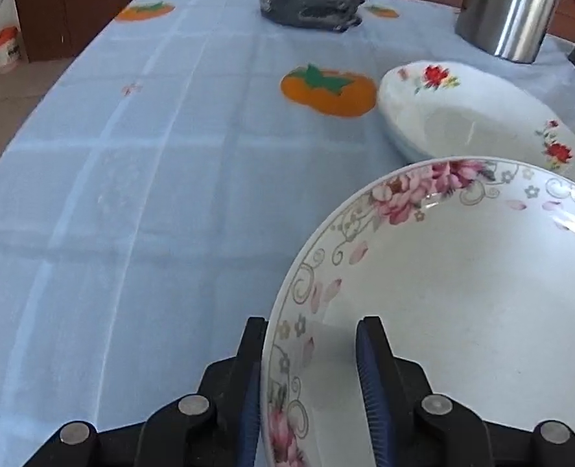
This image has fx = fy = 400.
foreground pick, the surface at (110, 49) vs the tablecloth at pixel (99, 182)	The tablecloth at pixel (99, 182).
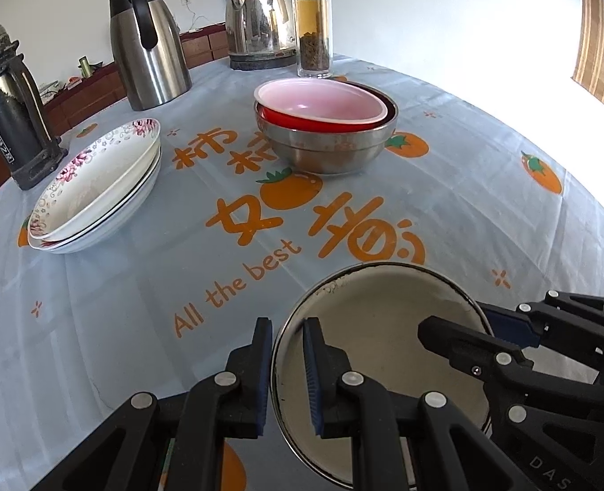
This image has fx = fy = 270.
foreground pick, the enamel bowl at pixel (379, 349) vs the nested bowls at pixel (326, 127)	The enamel bowl.
